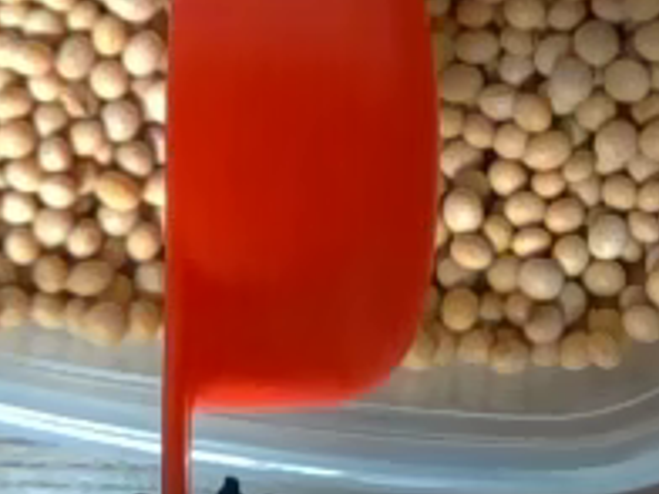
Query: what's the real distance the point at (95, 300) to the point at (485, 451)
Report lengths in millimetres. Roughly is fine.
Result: 64 millimetres
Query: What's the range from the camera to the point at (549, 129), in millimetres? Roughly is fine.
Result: 176 millimetres
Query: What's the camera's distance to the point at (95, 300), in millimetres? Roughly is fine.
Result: 173 millimetres
